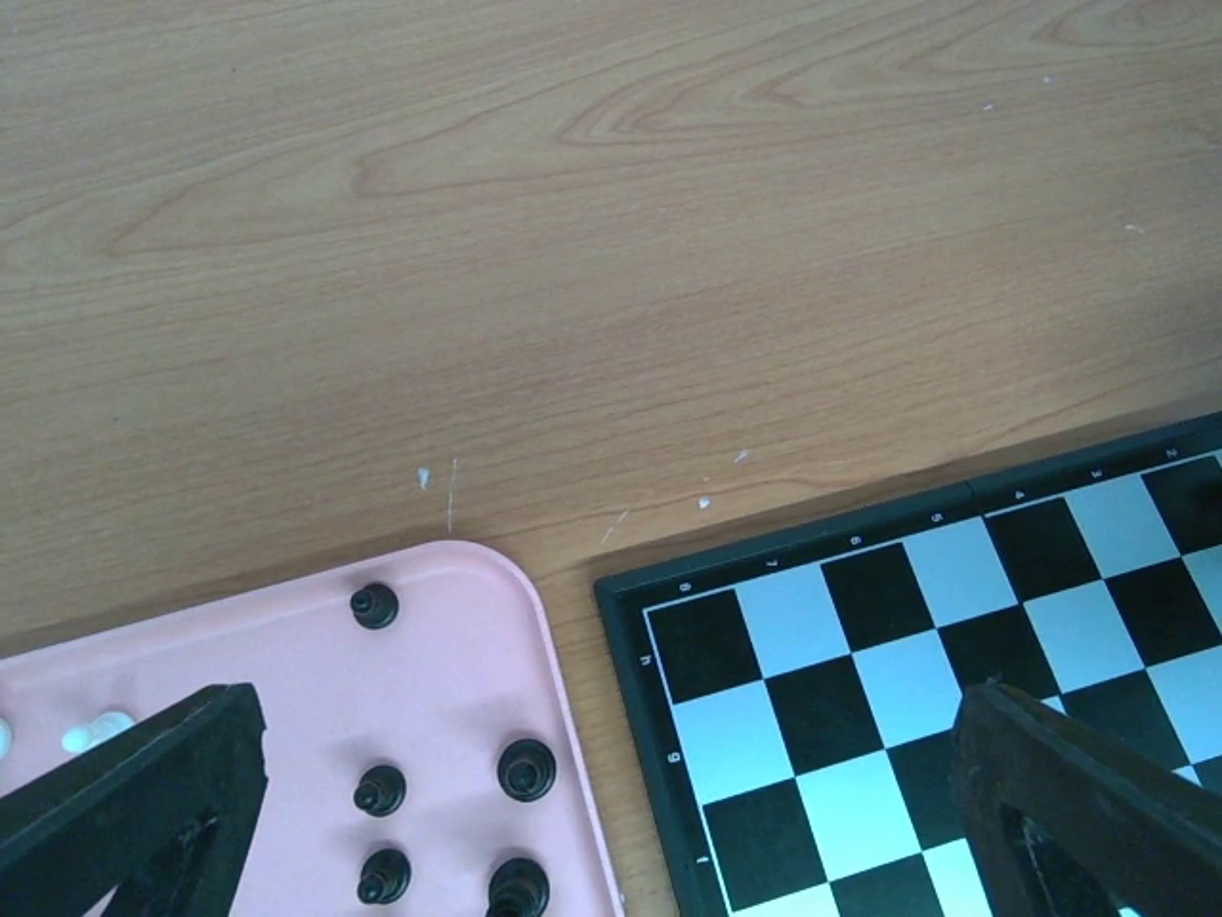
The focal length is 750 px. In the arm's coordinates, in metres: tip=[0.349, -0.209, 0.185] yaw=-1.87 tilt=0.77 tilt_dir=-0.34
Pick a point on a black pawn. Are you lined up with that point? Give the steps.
Black pawn: pixel (520, 889)
Spot straight below the gripper: (588, 726)
Gap right in the image ≈ -0.022 m
Gap up in the image ≈ -0.049 m
Image right, in the arm's axes = (cos(yaw), sin(yaw)) = (cos(-1.87), sin(-1.87)) = (-0.295, -0.956)
Image up, in the arm's axes = (-sin(yaw), cos(yaw)) = (0.956, -0.295)
Move = gap right × image right + gap up × image up = -0.022 × (-0.295, -0.956) + (-0.049) × (0.956, -0.295) = (-0.040, 0.035) m
Goal = tip + move = (0.349, -0.209) + (-0.040, 0.035) = (0.309, -0.174) m
Distance to move = √((-0.040)² + 0.035²) = 0.053 m
Lined up (within 0.02 m)? 0.053 ≥ 0.02, so no
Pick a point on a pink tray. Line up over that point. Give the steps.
Pink tray: pixel (426, 696)
Spot straight below the gripper: (588, 726)
Gap right in the image ≈ -0.056 m
Gap up in the image ≈ 0.010 m
Image right, in the arm's axes = (cos(yaw), sin(yaw)) = (cos(-1.87), sin(-1.87)) = (-0.295, -0.956)
Image up, in the arm's axes = (-sin(yaw), cos(yaw)) = (0.956, -0.295)
Move = gap right × image right + gap up × image up = -0.056 × (-0.295, -0.956) + 0.010 × (0.956, -0.295) = (0.026, 0.051) m
Goal = tip + move = (0.349, -0.209) + (0.026, 0.051) = (0.375, -0.158) m
Distance to move = √(0.026² + 0.051²) = 0.057 m
Already lined up (within 0.02 m)? 0.057 ≥ 0.02, so no
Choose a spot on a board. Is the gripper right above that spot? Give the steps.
Board: pixel (795, 667)
Spot straight below the gripper: (588, 726)
Gap right in the image ≈ 0.068 m
Gap up in the image ≈ 0.019 m
Image right, in the arm's axes = (cos(yaw), sin(yaw)) = (cos(-1.87), sin(-1.87)) = (-0.295, -0.956)
Image up, in the arm's axes = (-sin(yaw), cos(yaw)) = (0.956, -0.295)
Move = gap right × image right + gap up × image up = 0.068 × (-0.295, -0.956) + 0.019 × (0.956, -0.295) = (-0.002, -0.071) m
Goal = tip + move = (0.349, -0.209) + (-0.002, -0.071) = (0.347, -0.280) m
Distance to move = √((-0.002)² + (-0.071)²) = 0.071 m
Lined up (within 0.02 m)? 0.071 ≥ 0.02, so no
